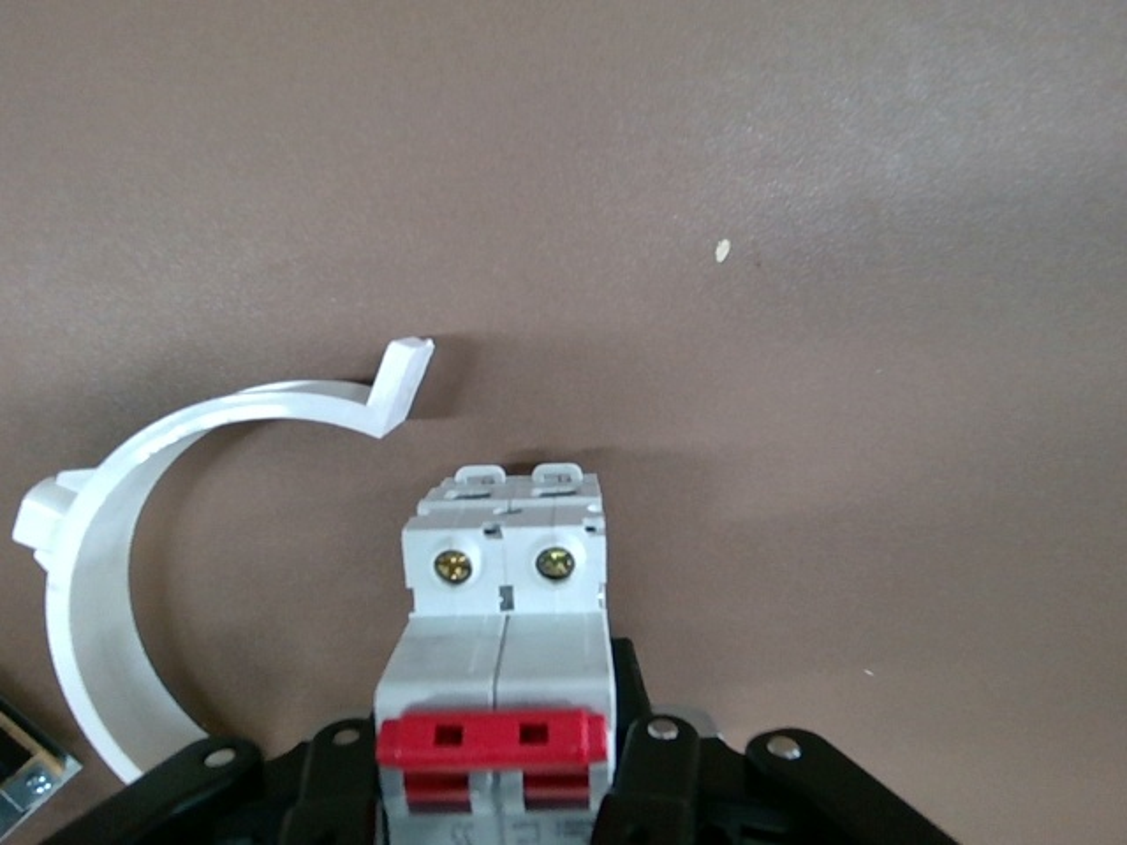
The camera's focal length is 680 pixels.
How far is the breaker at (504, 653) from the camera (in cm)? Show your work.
Real size ~ 3.7 cm
Endpoints: (393, 653), (610, 653)
Size in pixels = 610 - 393 = 217 px
Depth = focal length * real size / size in pixels = 680 * 3.7 / 217 = 11.6 cm
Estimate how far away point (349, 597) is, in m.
0.18
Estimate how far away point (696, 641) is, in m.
0.18
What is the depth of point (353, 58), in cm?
15.3
